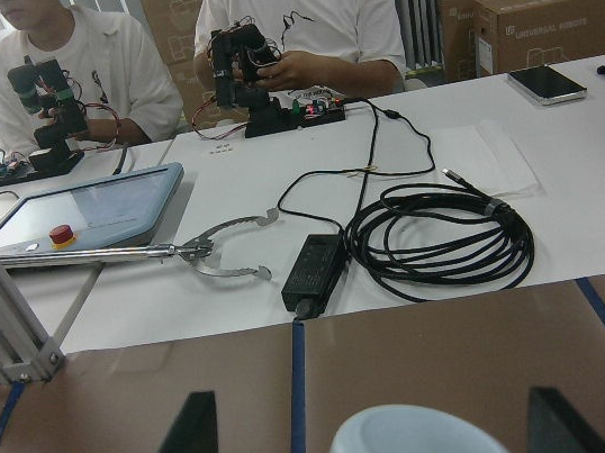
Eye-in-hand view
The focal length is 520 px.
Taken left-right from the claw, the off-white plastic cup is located 12mm to the right.
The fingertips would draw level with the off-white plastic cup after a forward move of 52mm.
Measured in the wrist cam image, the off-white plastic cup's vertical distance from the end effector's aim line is 43mm down.
